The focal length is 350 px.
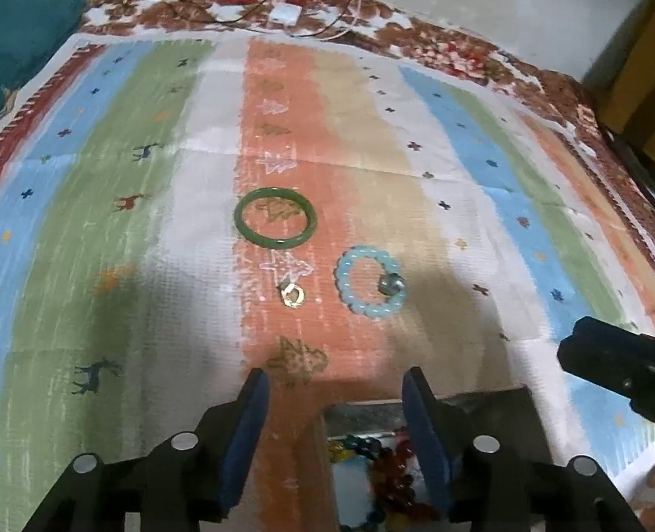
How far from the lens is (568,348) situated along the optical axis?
128mm

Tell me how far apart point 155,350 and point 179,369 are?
0.070ft

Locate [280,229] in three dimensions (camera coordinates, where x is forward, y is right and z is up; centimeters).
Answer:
(30.5, -4.1, 3.2)

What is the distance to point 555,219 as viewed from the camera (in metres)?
0.468

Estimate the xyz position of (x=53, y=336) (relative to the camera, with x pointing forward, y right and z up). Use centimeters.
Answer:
(18.8, -19.6, -4.5)

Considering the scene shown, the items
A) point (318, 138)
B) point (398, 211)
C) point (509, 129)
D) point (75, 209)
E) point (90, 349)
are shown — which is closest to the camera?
point (90, 349)

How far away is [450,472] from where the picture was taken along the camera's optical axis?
0.215ft

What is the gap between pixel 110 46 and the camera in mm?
482

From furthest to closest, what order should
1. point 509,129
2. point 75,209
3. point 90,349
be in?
point 509,129 → point 75,209 → point 90,349

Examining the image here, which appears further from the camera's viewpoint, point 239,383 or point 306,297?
point 306,297

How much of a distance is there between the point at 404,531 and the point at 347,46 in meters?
0.825

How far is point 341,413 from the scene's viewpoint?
16.2 cm

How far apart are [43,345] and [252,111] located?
360 millimetres

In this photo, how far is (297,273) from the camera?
281 millimetres

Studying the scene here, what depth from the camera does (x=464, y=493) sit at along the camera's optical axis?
2.34 inches

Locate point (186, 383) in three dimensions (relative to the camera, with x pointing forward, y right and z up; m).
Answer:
(0.201, -0.091, -0.073)

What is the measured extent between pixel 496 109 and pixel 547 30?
0.631 metres

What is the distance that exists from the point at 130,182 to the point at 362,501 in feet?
1.090

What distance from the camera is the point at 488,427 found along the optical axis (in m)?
0.189

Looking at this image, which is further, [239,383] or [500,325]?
[500,325]

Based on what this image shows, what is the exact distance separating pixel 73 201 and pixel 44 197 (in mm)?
40

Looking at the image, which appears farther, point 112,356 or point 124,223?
point 124,223

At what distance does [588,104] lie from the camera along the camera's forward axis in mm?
904
